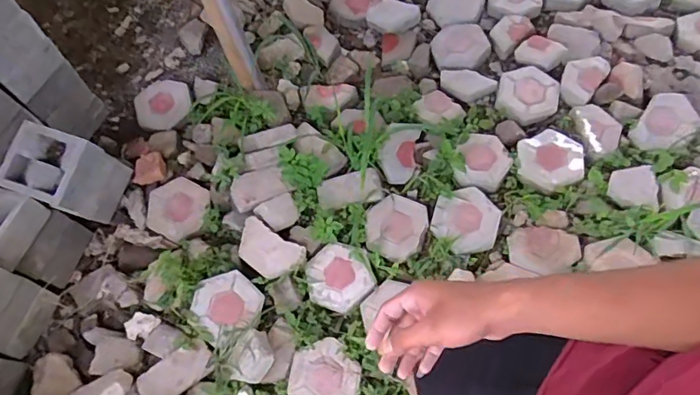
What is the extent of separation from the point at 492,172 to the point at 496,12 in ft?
2.284

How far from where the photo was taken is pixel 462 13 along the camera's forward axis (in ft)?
6.233

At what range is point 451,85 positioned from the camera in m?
1.764

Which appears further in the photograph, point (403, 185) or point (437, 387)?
point (403, 185)

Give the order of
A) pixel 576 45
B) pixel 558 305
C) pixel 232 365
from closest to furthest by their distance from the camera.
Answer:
pixel 558 305 < pixel 232 365 < pixel 576 45

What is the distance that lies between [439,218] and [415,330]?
1.121 m

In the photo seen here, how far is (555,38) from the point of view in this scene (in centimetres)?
182.0

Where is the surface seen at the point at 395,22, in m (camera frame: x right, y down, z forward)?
(0.172, -0.660, 1.892)

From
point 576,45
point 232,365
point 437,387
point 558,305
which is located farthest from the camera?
point 576,45

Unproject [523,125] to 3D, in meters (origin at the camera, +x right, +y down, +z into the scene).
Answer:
(0.587, -0.243, 1.691)

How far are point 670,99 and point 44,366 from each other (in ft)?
6.754

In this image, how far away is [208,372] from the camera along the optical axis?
142.2cm

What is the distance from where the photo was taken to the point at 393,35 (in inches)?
73.38

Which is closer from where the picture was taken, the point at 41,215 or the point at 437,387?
the point at 437,387

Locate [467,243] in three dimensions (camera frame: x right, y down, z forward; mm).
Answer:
(363, 143, 1541)

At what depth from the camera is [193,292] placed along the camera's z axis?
57.44 inches

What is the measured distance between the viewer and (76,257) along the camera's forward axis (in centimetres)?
158.8

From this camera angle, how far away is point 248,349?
1.373 m

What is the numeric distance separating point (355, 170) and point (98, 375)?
95.6cm

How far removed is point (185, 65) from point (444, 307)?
1677 millimetres

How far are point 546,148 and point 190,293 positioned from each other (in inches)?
46.68

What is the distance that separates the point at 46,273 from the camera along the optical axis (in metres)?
1.493
